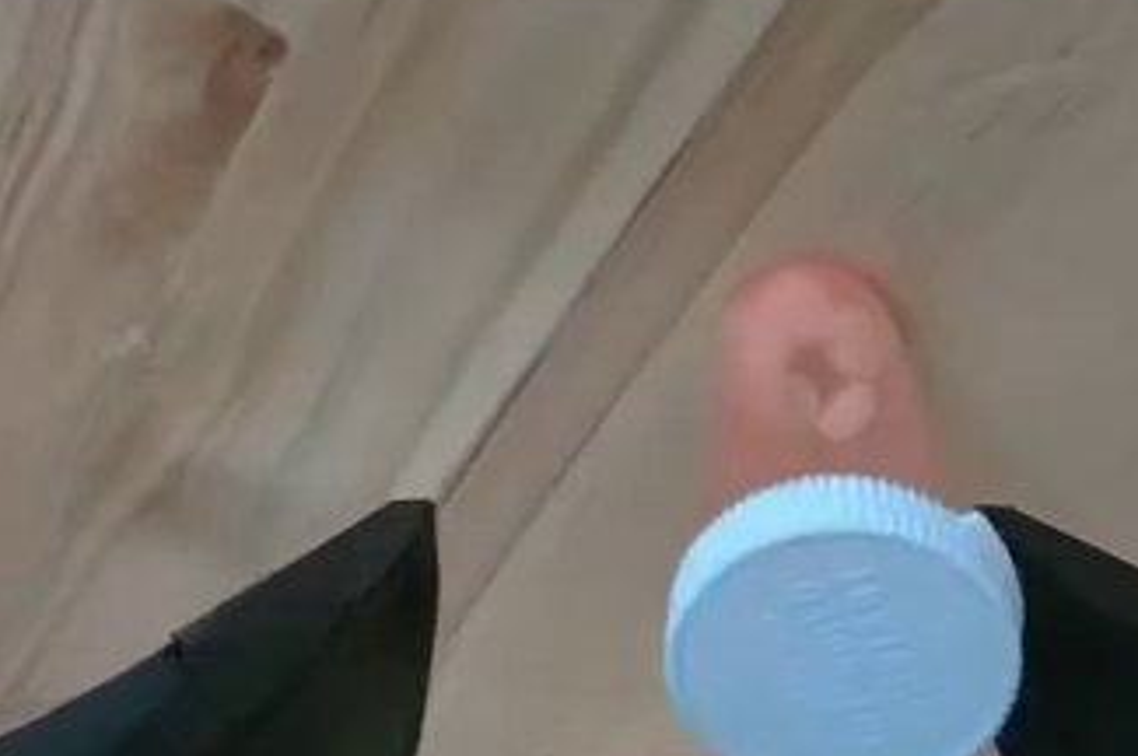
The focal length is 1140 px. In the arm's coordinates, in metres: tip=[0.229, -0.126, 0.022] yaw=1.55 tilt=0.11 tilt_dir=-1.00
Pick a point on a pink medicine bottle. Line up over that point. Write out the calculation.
Pink medicine bottle: pixel (845, 642)
Going straight down, the gripper lands at: (724, 425)
Offset right in the image ≈ 0.008 m
Offset up in the image ≈ 0.012 m (measured in the arm's xy plane; from this camera angle, the point appears below the landing spot)
Image right, in the arm's axes = (cos(yaw), sin(yaw)) = (cos(1.55), sin(1.55)) = (0.021, 1.000)
Image up, in the arm's axes = (-sin(yaw), cos(yaw)) = (-1.000, 0.021)
Move = offset right × image right + offset up × image up = 0.008 × (0.021, 1.000) + 0.012 × (-1.000, 0.021) = (-0.012, 0.008) m
Goal = tip + move = (0.229, -0.126) + (-0.012, 0.008) = (0.217, -0.118) m
Length of the move = √((-0.012)² + 0.008²) = 0.014 m
Lined up before the move (within 0.02 m)? 0.014 < 0.02, so yes
